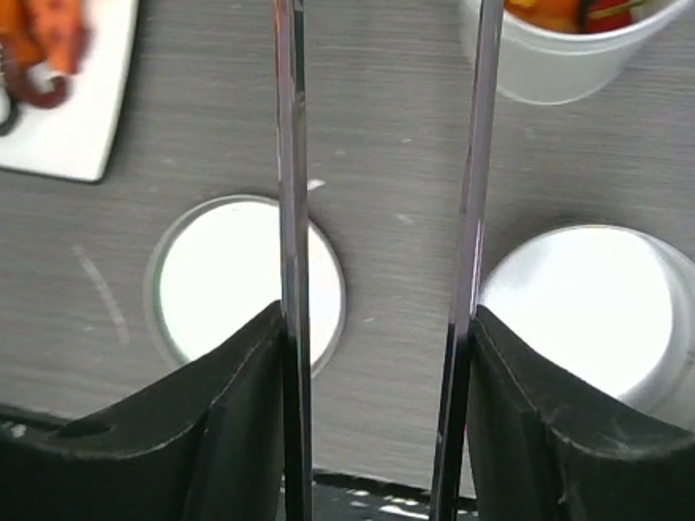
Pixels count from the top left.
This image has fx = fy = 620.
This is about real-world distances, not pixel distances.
1. What's the as-the-crow-flies distance from the spot at pixel column 494, row 274 to the spot at pixel column 377, row 520? A rough figure will do. Use a full sentence.
Taking depth into account, the spot at pixel column 494, row 274 and the spot at pixel column 377, row 520 are 19 centimetres apart.
2. which is deeper the spot at pixel column 113, row 133 or the spot at pixel column 298, row 491
Use a full sentence.
Ranking the spot at pixel column 113, row 133 and the spot at pixel column 298, row 491 by depth, the farther comes out as the spot at pixel column 113, row 133.
3. Give the depth of the spot at pixel column 494, row 274 relative to the camera. A rough figure will do. Use a full sentence.
The estimated depth of the spot at pixel column 494, row 274 from the camera is 38 centimetres.
4. Camera distance of the spot at pixel column 377, row 520? A rough figure will do. Use a full sentence.
The spot at pixel column 377, row 520 appears at a camera distance of 42 centimetres.
